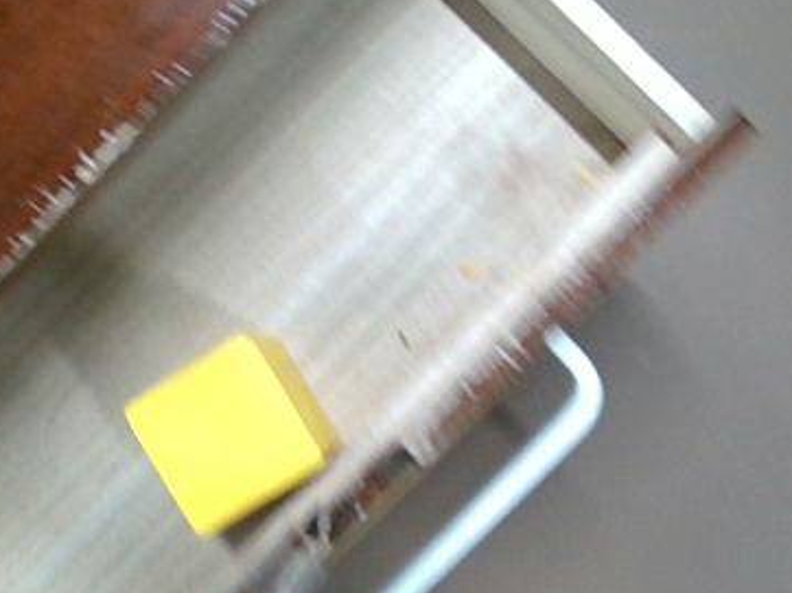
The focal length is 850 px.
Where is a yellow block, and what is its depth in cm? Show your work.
Position in the image: (233, 427)
Edge pixels: (193, 364), (276, 498)
Apparent size = sqrt((276 - 193)**2 + (498 - 364)**2) = 158 px
Real size ~ 5.1 cm
Distance = focal length * real size / apparent size = 850 * 5.1 / 158 = 27.4 cm
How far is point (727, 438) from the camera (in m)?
0.43
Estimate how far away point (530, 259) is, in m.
0.32
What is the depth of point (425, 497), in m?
0.43
